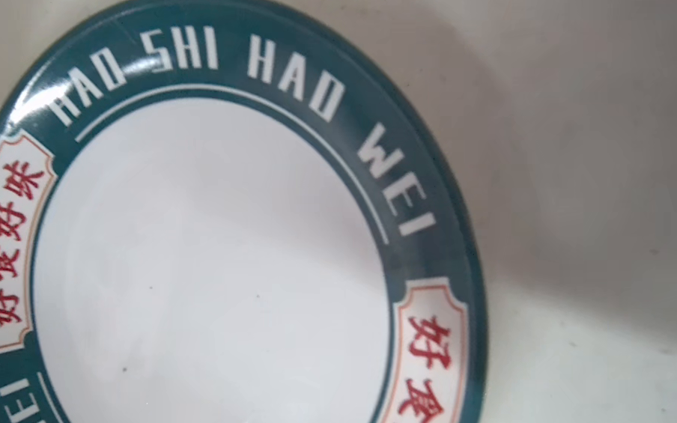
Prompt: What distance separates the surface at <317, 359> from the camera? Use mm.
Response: 153 mm

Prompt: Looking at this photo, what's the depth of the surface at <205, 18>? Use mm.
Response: 144 mm

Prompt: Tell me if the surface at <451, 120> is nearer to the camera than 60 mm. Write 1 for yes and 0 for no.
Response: 0

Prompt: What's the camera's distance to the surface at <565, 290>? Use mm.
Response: 141 mm

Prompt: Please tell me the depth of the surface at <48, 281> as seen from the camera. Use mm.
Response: 170 mm

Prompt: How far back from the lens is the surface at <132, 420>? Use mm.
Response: 165 mm

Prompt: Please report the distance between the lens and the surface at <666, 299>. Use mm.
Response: 135 mm

